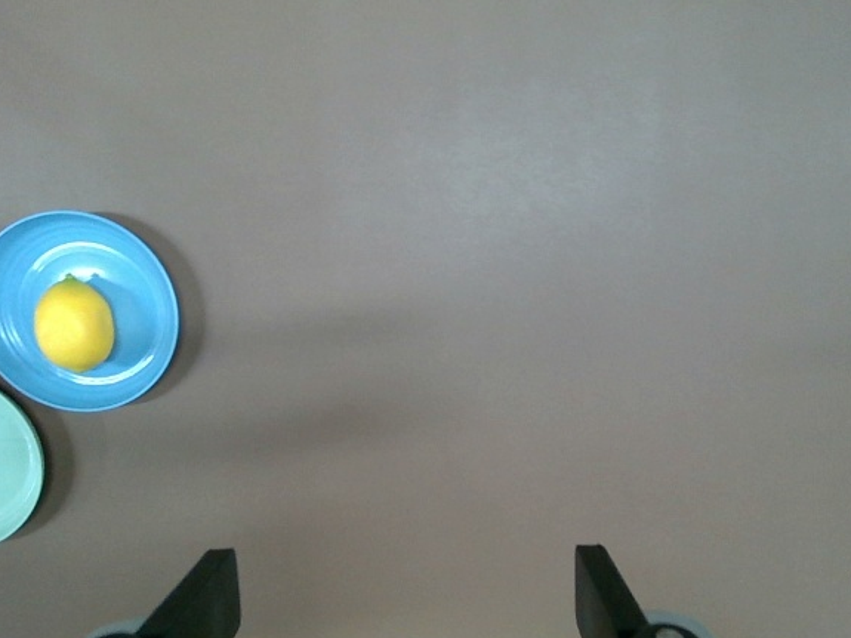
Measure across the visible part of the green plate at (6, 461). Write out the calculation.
True span ≈ 15.0 cm
Opposite edges: (6, 397), (6, 538)
Span in pixels = 538 - 397 = 141 px
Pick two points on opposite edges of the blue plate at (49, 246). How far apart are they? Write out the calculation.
True span ≈ 19.7 cm
Opposite edges: (74, 212), (74, 410)
Span in pixels = 410 - 212 = 198 px
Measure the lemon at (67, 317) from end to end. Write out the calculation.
True span ≈ 8.0 cm
Opposite edges: (48, 288), (99, 363)
Span in pixels = √((99 - 48)² + (363 - 288)²) = 91 px
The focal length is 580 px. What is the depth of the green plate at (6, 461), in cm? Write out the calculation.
Depth = focal length × true span / span in pixels = 580 × 15.0 / 141 = 61.7 cm
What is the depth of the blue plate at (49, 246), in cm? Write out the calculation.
Depth = focal length × true span / span in pixels = 580 × 19.7 / 198 = 57.7 cm
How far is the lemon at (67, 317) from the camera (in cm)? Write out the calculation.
Depth = focal length × true span / span in pixels = 580 × 8.0 / 91 = 51.0 cm
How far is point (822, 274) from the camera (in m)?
0.592
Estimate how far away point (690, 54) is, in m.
0.549
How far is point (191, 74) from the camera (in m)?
0.538
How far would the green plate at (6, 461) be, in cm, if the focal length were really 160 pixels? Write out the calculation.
Depth = focal length × true span / span in pixels = 160 × 15.0 / 141 = 17.0 cm
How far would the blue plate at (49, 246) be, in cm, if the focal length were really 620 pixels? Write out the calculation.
Depth = focal length × true span / span in pixels = 620 × 19.7 / 198 = 61.7 cm
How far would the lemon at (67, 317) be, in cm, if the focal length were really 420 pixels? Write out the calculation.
Depth = focal length × true span / span in pixels = 420 × 8.0 / 91 = 36.9 cm
